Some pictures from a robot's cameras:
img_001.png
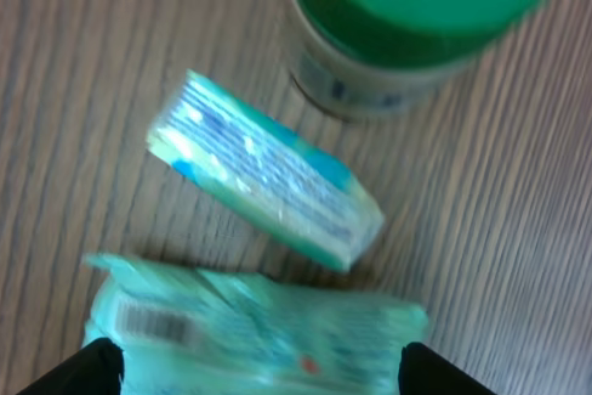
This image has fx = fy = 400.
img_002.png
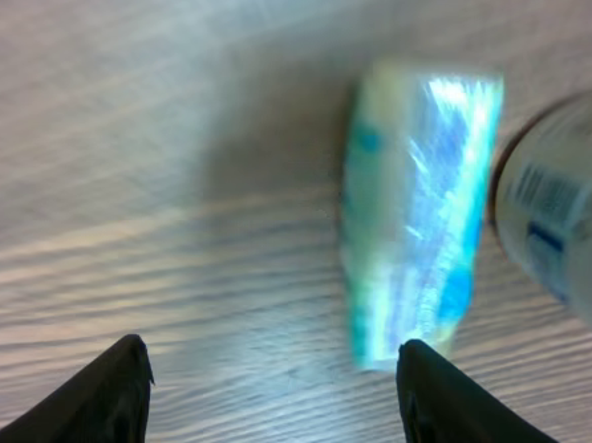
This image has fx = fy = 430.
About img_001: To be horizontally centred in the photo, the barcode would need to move right.
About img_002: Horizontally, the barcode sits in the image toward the right.
